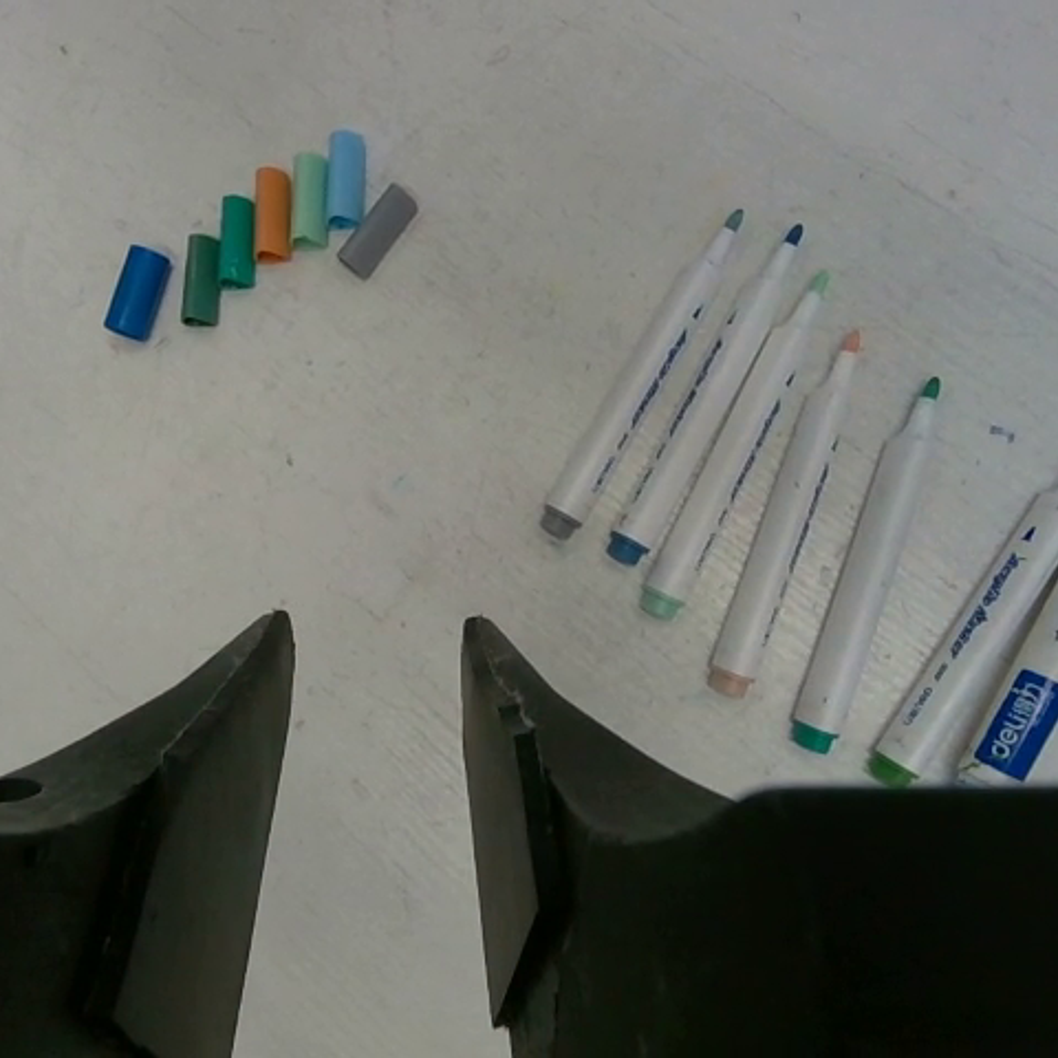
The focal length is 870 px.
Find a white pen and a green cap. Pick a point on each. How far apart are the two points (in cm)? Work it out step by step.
White pen: at (589, 468), depth: about 26.2 cm
Green cap: at (810, 737), depth: about 24.6 cm
Offset in the image plane: about 9.9 cm
Depth offset = 26.2 - 24.6 = 1.6 cm
Straight-line distance = sqrt(offset in the image plane^2 + depth offset^2) = sqrt(9.9^2 + 1.6^2) = 10.0 cm
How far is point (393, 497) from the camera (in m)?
0.288
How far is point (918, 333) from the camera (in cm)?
25.0
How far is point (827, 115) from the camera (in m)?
0.259
